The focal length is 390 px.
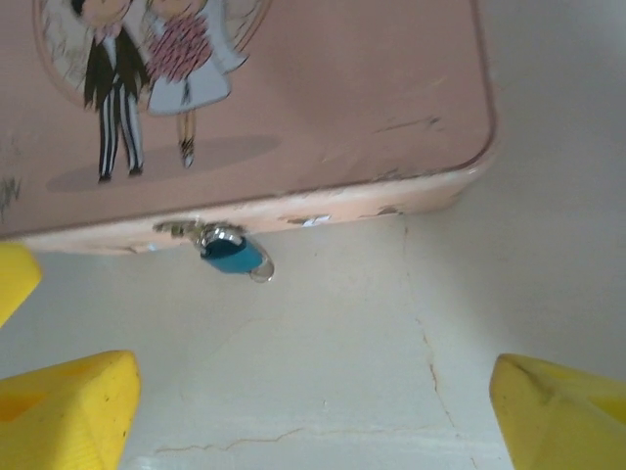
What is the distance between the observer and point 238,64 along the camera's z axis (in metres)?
0.146

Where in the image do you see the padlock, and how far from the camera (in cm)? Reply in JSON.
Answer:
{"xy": [233, 253], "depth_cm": 18.6}

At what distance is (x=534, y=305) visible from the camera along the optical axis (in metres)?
0.188

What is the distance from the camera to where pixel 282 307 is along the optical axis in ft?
0.724

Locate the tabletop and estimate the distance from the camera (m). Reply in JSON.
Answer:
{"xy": [421, 334], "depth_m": 0.200}

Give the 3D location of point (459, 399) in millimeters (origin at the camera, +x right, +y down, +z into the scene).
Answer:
(75, 83, 193)

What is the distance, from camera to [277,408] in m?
0.216

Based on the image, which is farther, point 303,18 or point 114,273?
point 114,273

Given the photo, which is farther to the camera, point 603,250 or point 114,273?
point 114,273

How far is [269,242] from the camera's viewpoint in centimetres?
22.7

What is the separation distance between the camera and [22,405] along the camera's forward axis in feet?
0.215

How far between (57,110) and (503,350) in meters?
0.236

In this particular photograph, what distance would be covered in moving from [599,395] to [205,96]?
0.481 feet

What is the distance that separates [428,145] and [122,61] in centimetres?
13.0

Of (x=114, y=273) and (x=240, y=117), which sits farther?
(x=114, y=273)

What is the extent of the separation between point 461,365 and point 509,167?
0.342 feet

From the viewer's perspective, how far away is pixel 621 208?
7.20 inches

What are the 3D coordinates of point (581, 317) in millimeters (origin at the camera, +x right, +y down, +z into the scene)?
(130, 40, 183)

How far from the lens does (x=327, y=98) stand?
0.136 meters
